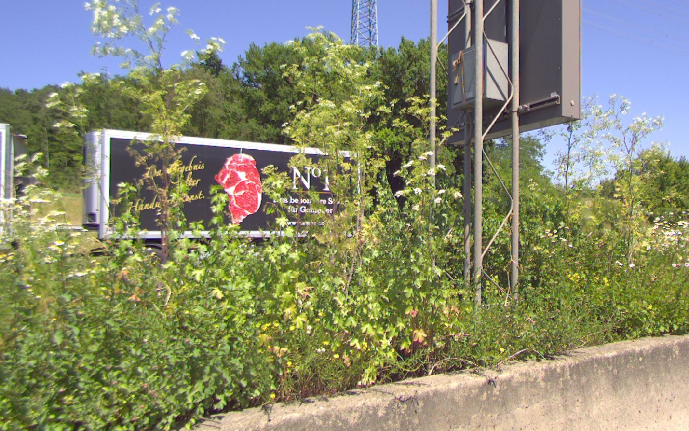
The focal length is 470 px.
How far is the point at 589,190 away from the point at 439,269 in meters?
1.35

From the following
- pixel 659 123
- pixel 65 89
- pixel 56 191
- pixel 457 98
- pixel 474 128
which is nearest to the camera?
pixel 65 89

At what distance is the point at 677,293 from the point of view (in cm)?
297

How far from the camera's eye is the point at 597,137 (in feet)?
11.2

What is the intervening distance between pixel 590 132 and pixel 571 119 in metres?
0.94

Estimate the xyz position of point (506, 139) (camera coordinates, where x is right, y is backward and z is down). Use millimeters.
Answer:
(1146, -3277, -516)

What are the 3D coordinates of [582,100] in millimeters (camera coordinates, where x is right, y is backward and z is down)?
(1602, -3071, -744)

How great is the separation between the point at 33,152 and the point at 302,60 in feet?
4.83

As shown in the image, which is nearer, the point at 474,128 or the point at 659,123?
the point at 474,128

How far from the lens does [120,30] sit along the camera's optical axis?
2235mm

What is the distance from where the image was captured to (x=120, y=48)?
2.26 metres

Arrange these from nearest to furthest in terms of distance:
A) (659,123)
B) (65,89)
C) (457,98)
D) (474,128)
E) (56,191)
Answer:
1. (65,89)
2. (56,191)
3. (474,128)
4. (457,98)
5. (659,123)

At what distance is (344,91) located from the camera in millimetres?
2802

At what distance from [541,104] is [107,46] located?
2528mm

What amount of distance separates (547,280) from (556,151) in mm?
921

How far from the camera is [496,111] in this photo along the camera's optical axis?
3431mm

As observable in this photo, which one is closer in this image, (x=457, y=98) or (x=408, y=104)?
(x=408, y=104)

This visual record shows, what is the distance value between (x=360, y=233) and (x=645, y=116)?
8.01 ft

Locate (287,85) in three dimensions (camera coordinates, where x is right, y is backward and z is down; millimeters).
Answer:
(-297, -2559, -662)

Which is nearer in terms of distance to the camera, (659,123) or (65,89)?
(65,89)

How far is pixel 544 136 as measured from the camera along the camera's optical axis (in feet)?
10.6

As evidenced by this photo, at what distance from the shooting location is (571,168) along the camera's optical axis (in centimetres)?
332

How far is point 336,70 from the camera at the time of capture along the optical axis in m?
2.78
